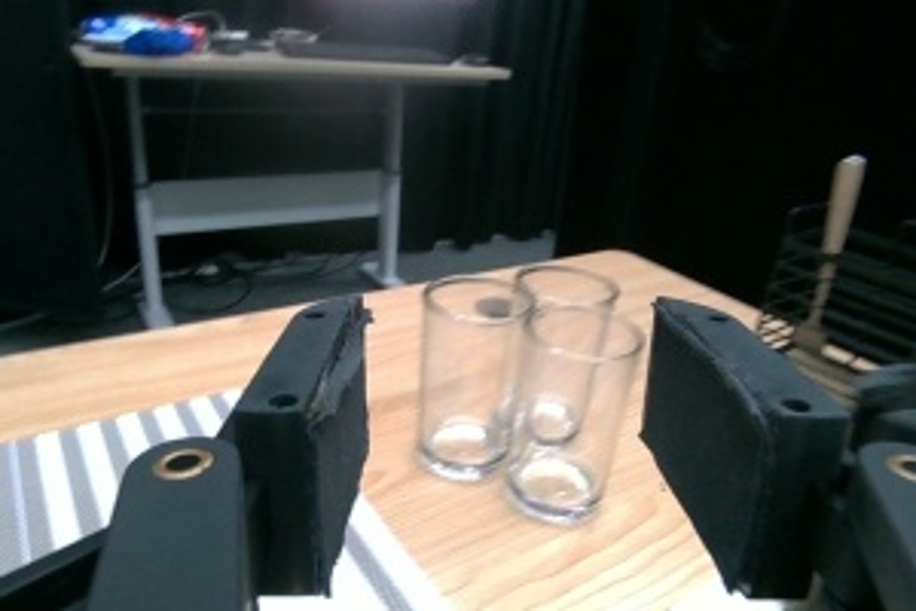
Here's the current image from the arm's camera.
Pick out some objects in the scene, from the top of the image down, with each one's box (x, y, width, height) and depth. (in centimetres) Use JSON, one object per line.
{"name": "blue plastic package", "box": [79, 15, 126, 40], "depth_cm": 125.1}
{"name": "black keyboard", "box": [275, 40, 177, 24], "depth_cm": 160.3}
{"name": "white desk", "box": [73, 46, 437, 281], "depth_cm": 185.9}
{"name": "utensil with wooden handle", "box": [791, 156, 76, 198], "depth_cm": 39.0}
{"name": "clear drinking glass", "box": [418, 275, 116, 205], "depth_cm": 35.0}
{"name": "clear drinking glass", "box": [507, 306, 137, 219], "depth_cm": 32.3}

